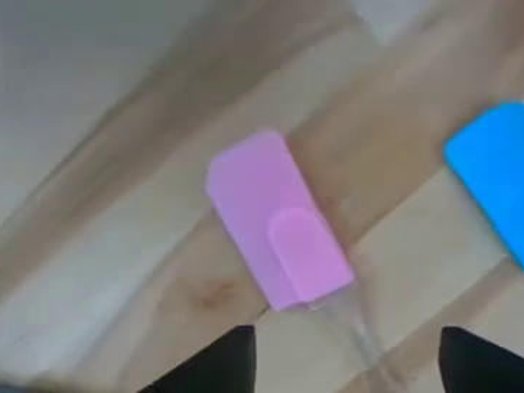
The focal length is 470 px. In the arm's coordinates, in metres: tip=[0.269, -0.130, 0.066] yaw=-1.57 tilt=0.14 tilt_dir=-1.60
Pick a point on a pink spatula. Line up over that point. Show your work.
Pink spatula: pixel (277, 221)
Spot straight below the gripper: (312, 261)
Error right in the picture ≈ -0.011 m
Error up in the picture ≈ 0.015 m
Picture right, in the arm's axes = (cos(yaw), sin(yaw)) = (cos(-1.57), sin(-1.57)) = (0.001, -1.000)
Picture up, in the arm's axes = (-sin(yaw), cos(yaw)) = (1.000, 0.001)
Move = error right × picture right + error up × picture up = -0.011 × (0.001, -1.000) + 0.015 × (1.000, 0.001) = (0.015, 0.011) m
New position = tip + move = (0.269, -0.130) + (0.015, 0.011) = (0.284, -0.119) m
Distance to move = √(0.015² + 0.011²) = 0.019 m
Lined up before the move (within 0.02 m)? 0.019 < 0.02, so yes
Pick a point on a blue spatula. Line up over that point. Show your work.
Blue spatula: pixel (520, 184)
Spot straight below the gripper: (312, 261)
Error right in the picture ≈ 0.070 m
Error up in the picture ≈ 0.027 m
Picture right, in the arm's axes = (cos(yaw), sin(yaw)) = (cos(-1.57), sin(-1.57)) = (0.001, -1.000)
Picture up, in the arm's axes = (-sin(yaw), cos(yaw)) = (1.000, 0.001)
Move = error right × picture right + error up × picture up = 0.070 × (0.001, -1.000) + 0.027 × (1.000, 0.001) = (0.027, -0.070) m
New position = tip + move = (0.269, -0.130) + (0.027, -0.070) = (0.296, -0.200) m
Distance to move = √(0.027² + (-0.070)²) = 0.075 m
Lined up before the move (within 0.02 m)? 0.075 ≥ 0.02, so no
